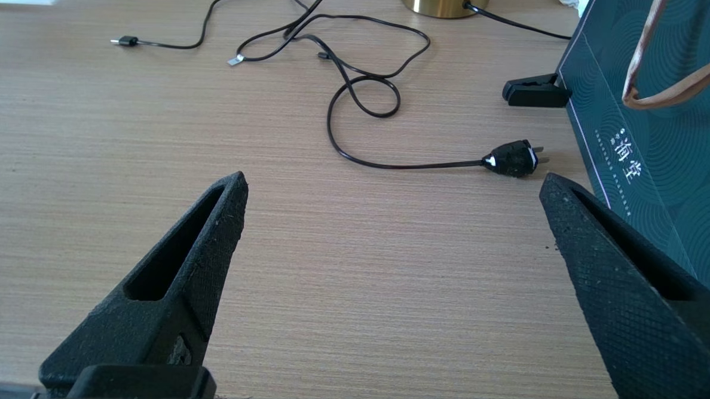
Q: Check whether the distance from the camera to the dark green bag seen at (667,129) exceeds 50 cm.
1) No 2) Yes
A: 1) No
Q: If I'm looking through this camera, how far away is pixel (320,208)?
1) 33 cm 2) 66 cm 3) 132 cm
A: 1) 33 cm
Q: What depth does the camera see pixel (318,88) at?
1) 77 cm 2) 42 cm
A: 2) 42 cm
Q: how far away is pixel (461,347) from the camera in this shot
1) 26 cm 2) 12 cm
A: 1) 26 cm
Q: Can you tell how far pixel (286,300) is from the camera?
1) 28 cm 2) 15 cm
A: 1) 28 cm
Q: Looking at this photo, would you say pixel (345,272) is nearer to the camera than pixel (454,119)?
1) Yes 2) No
A: 1) Yes
Q: How far do you reckon pixel (345,272) is from the dark green bag seen at (667,129)?
1) 15 cm 2) 67 cm 3) 24 cm 4) 40 cm
A: 3) 24 cm
Q: Give the depth of pixel (434,128) relative to the camera.
1) 25 cm 2) 17 cm 3) 38 cm 4) 56 cm
A: 3) 38 cm
